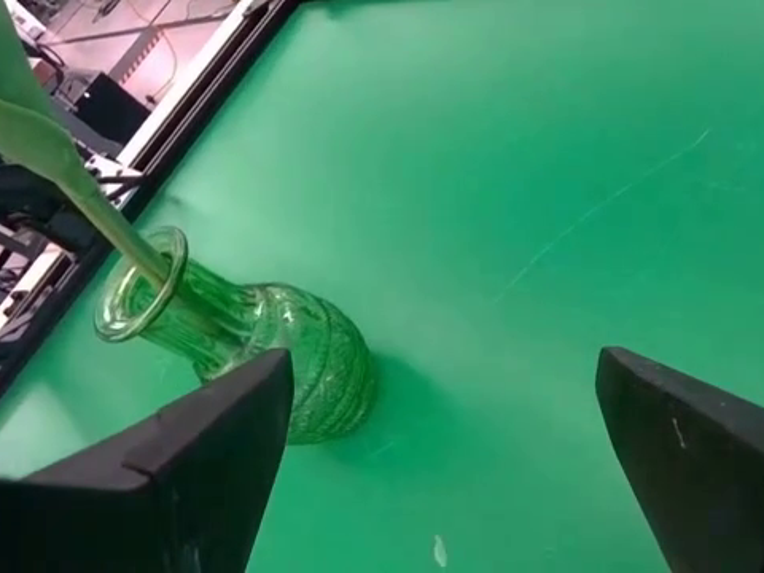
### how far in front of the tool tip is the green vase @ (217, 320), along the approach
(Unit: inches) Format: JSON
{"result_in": 3.7}

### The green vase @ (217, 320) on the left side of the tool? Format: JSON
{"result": true}

